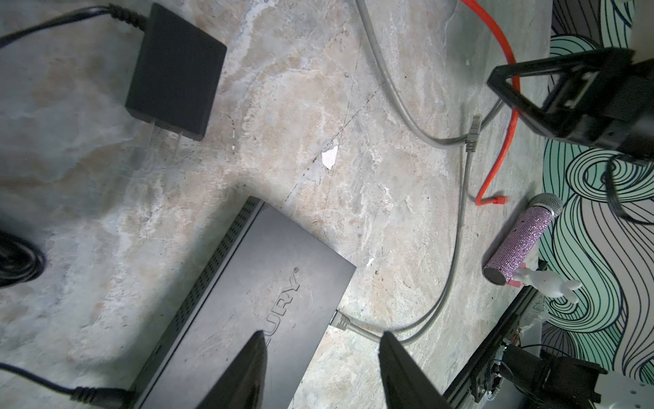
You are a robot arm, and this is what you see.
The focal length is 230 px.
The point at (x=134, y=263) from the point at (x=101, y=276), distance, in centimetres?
1.5
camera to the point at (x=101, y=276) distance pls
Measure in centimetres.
12.7
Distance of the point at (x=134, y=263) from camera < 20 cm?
yes
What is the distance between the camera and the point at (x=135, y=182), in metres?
0.130
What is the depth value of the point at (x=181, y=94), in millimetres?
116
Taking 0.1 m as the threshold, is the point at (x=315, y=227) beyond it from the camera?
yes
